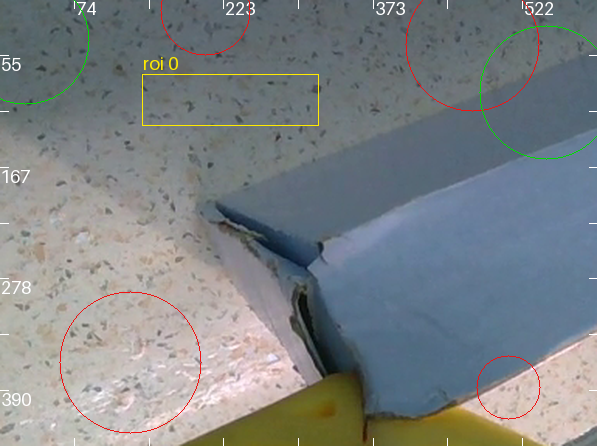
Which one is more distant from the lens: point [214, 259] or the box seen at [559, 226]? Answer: Point [214, 259]
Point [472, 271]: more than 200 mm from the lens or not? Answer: No
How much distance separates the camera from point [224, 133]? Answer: About 214 mm
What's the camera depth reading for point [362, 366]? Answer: About 87 mm
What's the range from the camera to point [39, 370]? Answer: About 210 mm
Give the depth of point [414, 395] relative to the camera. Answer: About 84 mm
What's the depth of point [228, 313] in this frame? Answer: About 224 mm
